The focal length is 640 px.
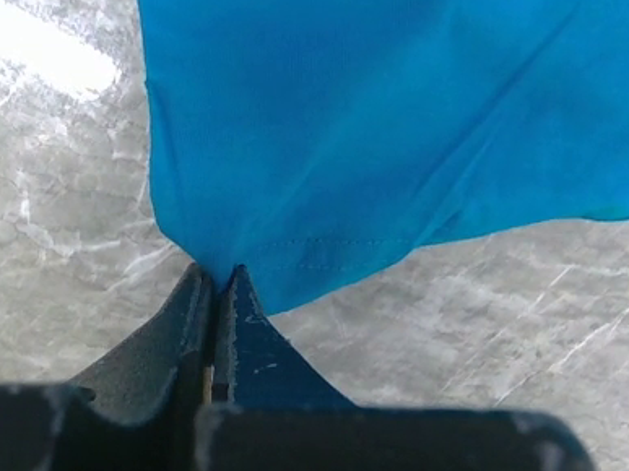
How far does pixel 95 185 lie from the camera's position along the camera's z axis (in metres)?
0.184

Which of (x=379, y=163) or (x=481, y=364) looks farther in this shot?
(x=481, y=364)

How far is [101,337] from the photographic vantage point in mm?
208

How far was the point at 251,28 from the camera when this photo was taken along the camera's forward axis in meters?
0.170

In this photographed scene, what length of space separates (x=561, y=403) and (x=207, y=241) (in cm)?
15.4

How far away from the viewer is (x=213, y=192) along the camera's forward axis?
0.608 feet

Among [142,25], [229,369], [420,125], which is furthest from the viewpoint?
[420,125]

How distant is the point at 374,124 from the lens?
0.610 feet

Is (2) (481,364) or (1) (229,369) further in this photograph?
(2) (481,364)

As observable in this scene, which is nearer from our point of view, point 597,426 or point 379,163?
point 379,163

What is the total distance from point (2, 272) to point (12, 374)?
0.040 m

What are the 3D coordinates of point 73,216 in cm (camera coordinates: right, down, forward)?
(-7.3, -0.6, 18.7)

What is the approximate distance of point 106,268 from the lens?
197 millimetres

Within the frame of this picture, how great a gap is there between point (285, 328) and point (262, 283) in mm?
25

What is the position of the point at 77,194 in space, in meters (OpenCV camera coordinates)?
(-0.071, -0.012, 0.184)

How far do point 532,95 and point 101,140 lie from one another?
0.416 feet

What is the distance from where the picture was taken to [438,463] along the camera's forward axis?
0.107 feet

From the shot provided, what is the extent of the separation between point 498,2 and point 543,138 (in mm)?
45

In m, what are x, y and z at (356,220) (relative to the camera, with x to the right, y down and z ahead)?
(0.013, -0.005, 0.199)

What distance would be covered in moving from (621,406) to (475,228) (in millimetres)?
109

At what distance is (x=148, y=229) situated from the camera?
0.634ft

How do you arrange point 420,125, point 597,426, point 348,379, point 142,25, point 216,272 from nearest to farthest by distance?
point 216,272 → point 142,25 → point 420,125 → point 348,379 → point 597,426

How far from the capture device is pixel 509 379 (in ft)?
0.804
